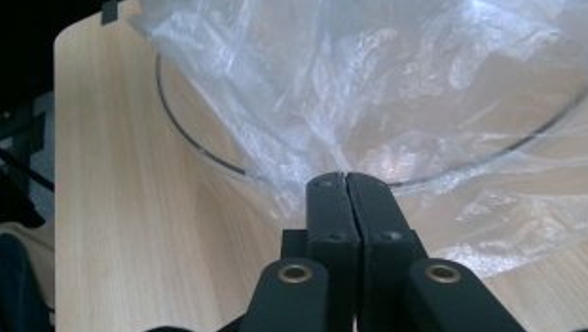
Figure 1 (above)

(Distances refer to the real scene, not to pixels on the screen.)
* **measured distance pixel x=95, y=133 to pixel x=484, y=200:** 13.4 inches
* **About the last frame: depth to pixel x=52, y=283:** 12.9 inches
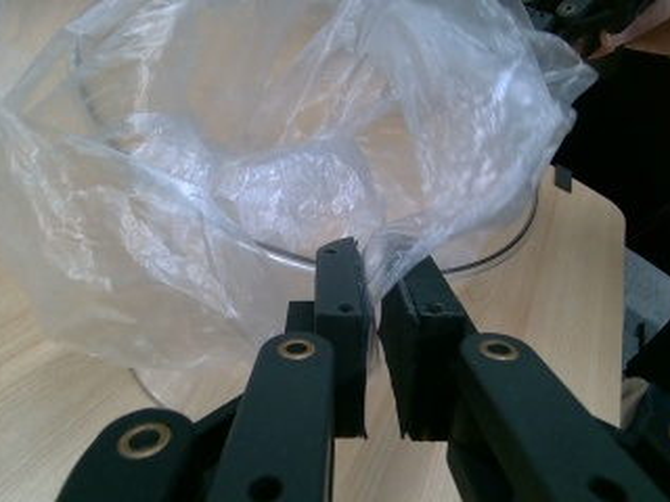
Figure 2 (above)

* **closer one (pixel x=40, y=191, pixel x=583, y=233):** pixel x=40, y=191
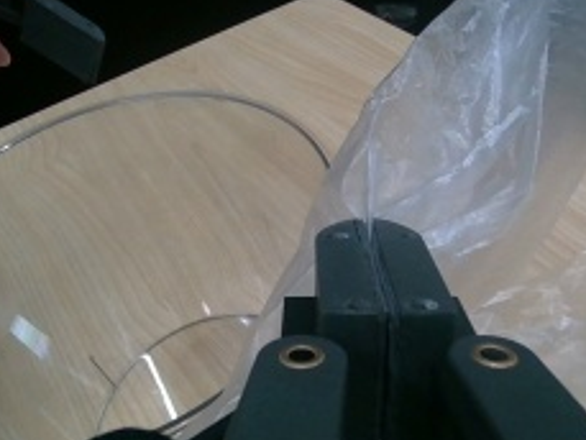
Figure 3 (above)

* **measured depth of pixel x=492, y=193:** 6.5 inches
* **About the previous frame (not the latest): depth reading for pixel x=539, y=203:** 18.5 inches
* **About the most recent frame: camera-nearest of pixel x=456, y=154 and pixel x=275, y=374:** pixel x=275, y=374
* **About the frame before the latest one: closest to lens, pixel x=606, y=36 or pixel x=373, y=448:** pixel x=606, y=36
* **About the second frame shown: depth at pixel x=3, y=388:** 8.2 inches
